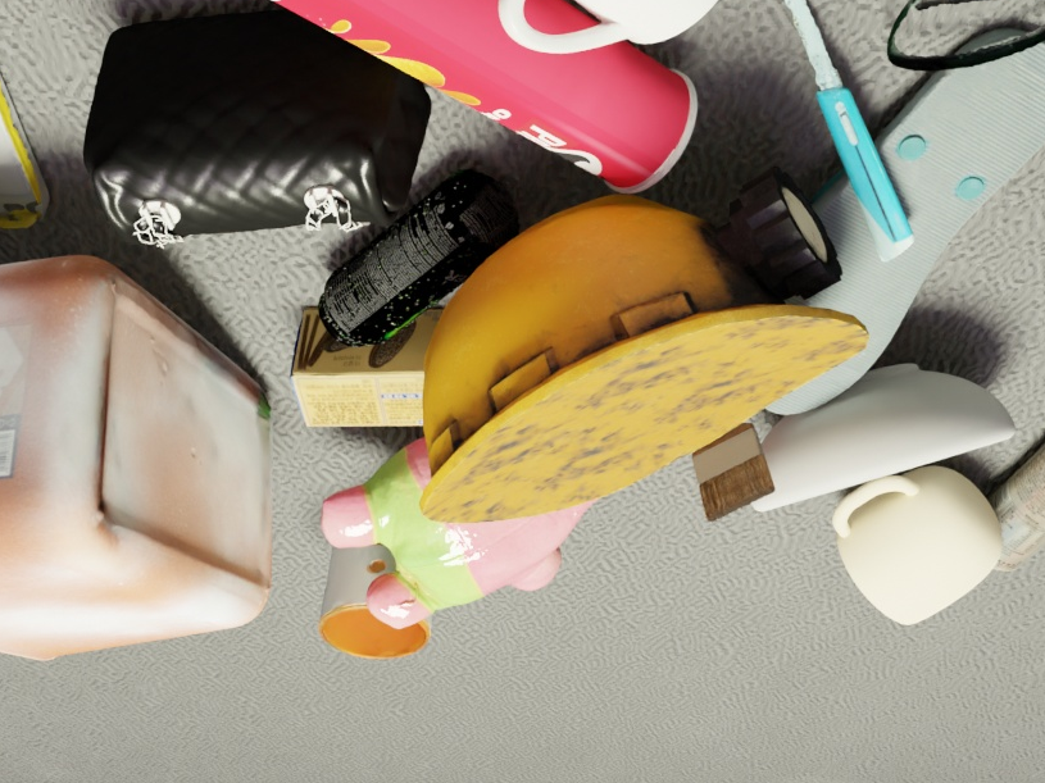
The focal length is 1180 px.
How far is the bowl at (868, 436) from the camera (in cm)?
77.9
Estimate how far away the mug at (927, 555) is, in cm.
87.9
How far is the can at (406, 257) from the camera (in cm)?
69.0
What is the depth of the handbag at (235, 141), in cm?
58.5
